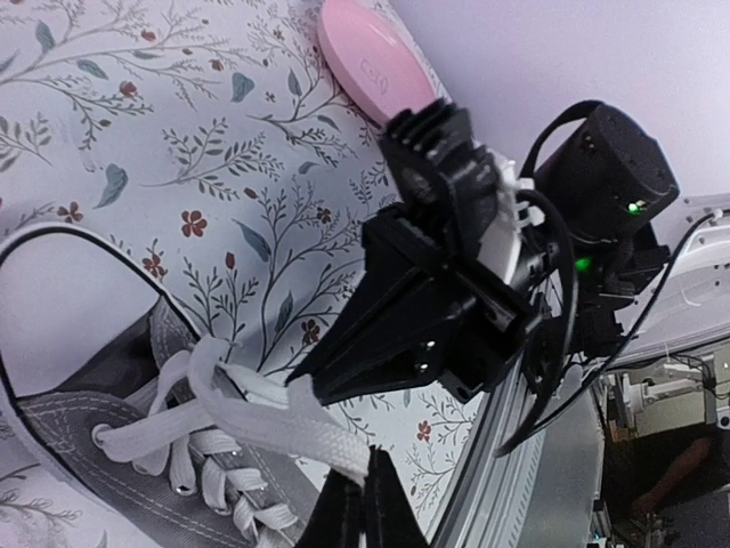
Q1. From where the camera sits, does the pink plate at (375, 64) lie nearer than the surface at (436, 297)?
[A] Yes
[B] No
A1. B

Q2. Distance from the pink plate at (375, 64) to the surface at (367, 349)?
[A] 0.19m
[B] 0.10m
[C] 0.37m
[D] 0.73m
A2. C

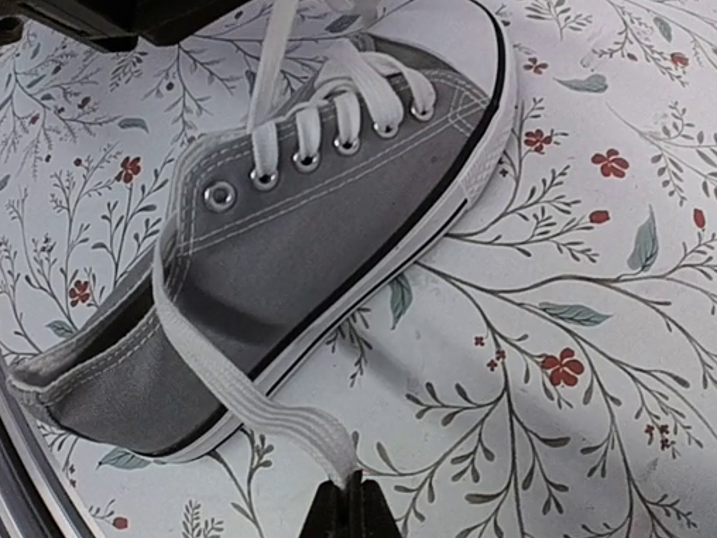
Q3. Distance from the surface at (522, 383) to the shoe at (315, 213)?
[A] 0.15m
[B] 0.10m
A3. B

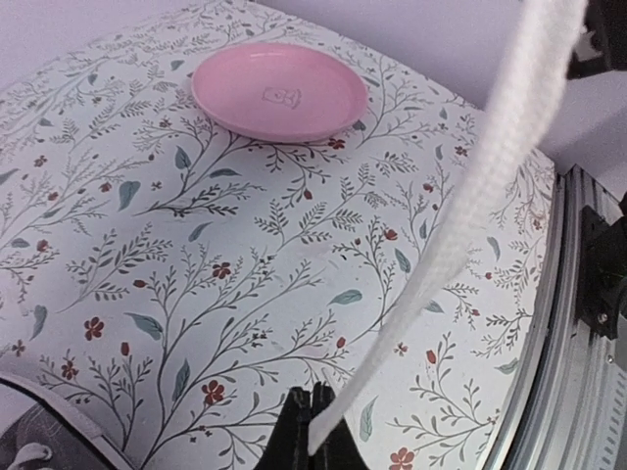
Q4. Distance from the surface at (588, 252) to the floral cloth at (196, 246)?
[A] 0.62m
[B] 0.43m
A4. B

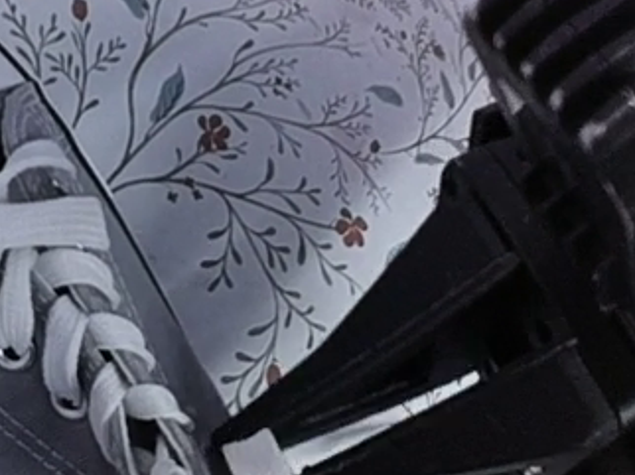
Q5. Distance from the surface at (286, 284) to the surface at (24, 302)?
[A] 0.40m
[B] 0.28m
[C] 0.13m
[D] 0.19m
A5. C

